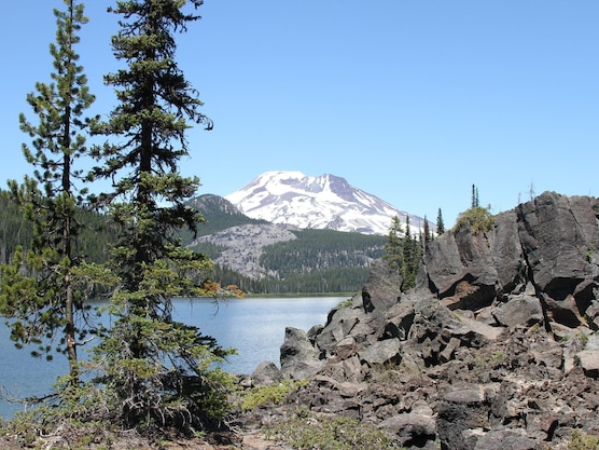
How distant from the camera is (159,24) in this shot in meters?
20.9

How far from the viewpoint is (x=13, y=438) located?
16.7 metres

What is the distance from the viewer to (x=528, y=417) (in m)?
18.5

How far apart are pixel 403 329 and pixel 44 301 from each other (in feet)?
62.7

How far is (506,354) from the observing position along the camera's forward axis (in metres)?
25.9

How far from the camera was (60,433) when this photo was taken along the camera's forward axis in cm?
1702

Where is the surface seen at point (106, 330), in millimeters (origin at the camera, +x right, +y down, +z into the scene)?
(-5819, 3177, 18340)

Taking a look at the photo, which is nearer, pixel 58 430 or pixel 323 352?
pixel 58 430

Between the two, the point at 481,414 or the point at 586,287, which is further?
the point at 586,287

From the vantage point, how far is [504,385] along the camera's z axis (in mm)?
21486

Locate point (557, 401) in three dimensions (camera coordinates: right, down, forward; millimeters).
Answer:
(8460, 5795, 20122)

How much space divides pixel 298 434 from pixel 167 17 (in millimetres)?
15045

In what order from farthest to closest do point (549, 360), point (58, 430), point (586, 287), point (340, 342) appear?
point (340, 342) → point (586, 287) → point (549, 360) → point (58, 430)

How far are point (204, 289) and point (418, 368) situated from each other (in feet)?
44.5

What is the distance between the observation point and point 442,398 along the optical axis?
67.5 feet

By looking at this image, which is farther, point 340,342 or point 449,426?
point 340,342

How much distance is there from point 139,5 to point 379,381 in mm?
18368

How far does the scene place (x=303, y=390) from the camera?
2722 centimetres

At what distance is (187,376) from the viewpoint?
1970 cm

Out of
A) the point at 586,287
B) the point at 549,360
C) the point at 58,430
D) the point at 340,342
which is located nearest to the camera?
the point at 58,430

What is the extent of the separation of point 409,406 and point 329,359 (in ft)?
31.2

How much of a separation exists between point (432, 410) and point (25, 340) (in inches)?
573

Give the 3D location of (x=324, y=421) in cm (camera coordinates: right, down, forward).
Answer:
(95, 734, 2288)
